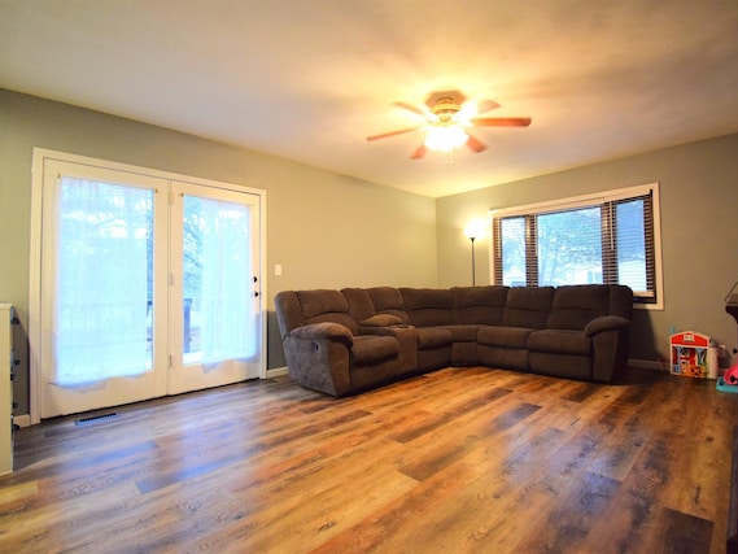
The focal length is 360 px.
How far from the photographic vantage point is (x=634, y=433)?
7.32 feet

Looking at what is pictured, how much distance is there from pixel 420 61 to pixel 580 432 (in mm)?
2635

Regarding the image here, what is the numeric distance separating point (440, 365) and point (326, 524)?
2830 millimetres

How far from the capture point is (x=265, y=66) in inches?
95.0

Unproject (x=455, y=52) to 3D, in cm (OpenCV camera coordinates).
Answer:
(55, -141, 222)

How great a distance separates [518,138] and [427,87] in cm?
139

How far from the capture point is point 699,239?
11.9 ft

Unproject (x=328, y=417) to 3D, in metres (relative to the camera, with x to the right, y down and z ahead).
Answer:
(-0.30, 1.06, 2.73)

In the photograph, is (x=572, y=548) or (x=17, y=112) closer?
(x=572, y=548)

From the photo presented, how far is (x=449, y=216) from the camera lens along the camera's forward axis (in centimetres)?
593

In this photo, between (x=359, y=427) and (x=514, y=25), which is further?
(x=359, y=427)

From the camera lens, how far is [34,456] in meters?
2.23

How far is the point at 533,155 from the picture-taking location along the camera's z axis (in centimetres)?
400

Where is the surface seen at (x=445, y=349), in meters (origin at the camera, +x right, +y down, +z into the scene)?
(0.92, 0.86, 4.21)

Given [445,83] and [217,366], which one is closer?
[445,83]

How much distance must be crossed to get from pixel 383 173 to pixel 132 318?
3208mm

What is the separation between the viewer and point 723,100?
2778 mm

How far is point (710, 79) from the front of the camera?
8.16 ft

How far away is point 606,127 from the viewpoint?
3.30m

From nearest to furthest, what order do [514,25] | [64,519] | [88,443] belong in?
[64,519] < [514,25] < [88,443]

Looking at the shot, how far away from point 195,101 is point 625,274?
478 cm

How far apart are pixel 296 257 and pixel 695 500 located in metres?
3.77

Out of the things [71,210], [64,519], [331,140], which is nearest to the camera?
[64,519]
